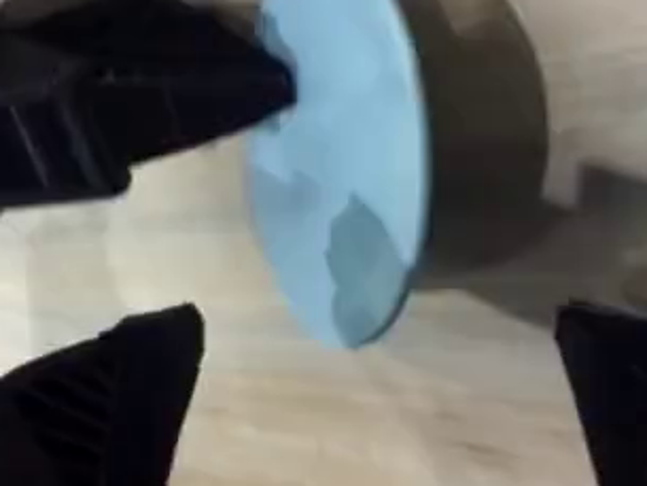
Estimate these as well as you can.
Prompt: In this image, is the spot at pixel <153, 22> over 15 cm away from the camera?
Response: Yes

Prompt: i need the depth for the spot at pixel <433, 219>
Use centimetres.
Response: 24.4 cm

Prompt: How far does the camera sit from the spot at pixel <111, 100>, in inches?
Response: 8.5 in

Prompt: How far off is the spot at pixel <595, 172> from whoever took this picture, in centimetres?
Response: 20.1 cm

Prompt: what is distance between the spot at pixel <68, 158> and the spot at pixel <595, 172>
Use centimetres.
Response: 14.2 cm

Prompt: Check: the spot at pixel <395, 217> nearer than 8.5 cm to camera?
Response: No

